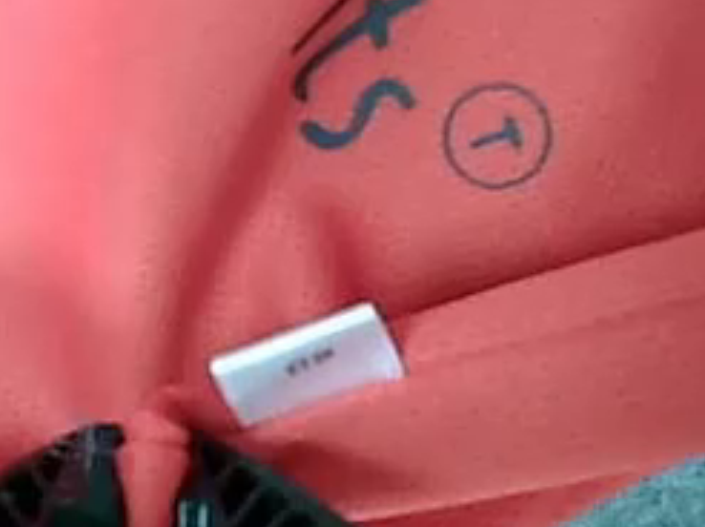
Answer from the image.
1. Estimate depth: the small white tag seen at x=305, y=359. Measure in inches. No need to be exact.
around 6 inches
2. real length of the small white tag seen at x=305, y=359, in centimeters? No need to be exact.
around 2 centimeters
